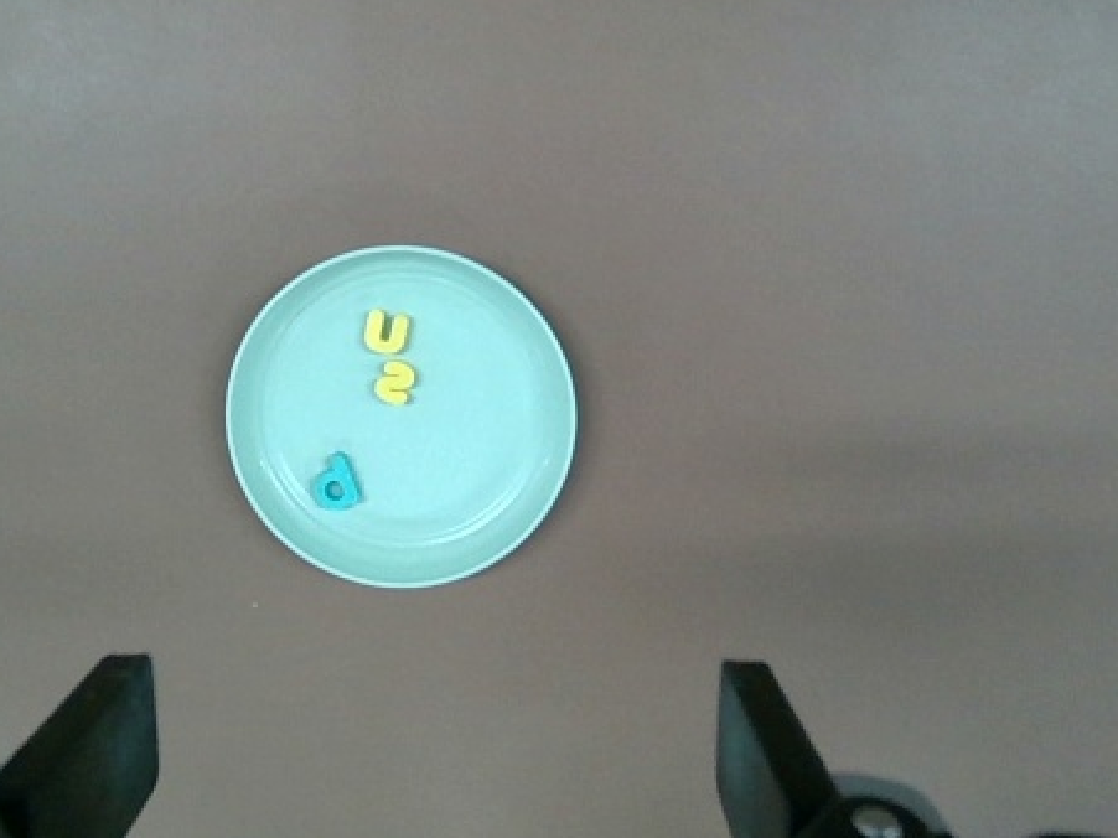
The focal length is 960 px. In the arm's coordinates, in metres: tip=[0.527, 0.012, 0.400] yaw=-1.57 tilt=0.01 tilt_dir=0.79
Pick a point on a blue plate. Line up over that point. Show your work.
Blue plate: pixel (457, 472)
Spot straight below the gripper: (490, 362)
Offset right in the picture ≈ -0.021 m
Offset up in the picture ≈ -0.065 m
Picture right, in the arm's axes = (cos(yaw), sin(yaw)) = (cos(-1.57), sin(-1.57)) = (0.001, -1.000)
Picture up, in the arm's axes = (-sin(yaw), cos(yaw)) = (1.000, 0.001)
Move = offset right · picture right + offset up · picture up = -0.021 · (0.001, -1.000) + (-0.065) · (1.000, 0.001) = (-0.065, 0.021) m
Goal = tip + move = (0.527, 0.012) + (-0.065, 0.021) = (0.462, 0.033) m
Length of the move = √((-0.065)² + 0.021²) = 0.068 m
Lined up to begin with (within 0.02 m)? 0.068 ≥ 0.02, so no
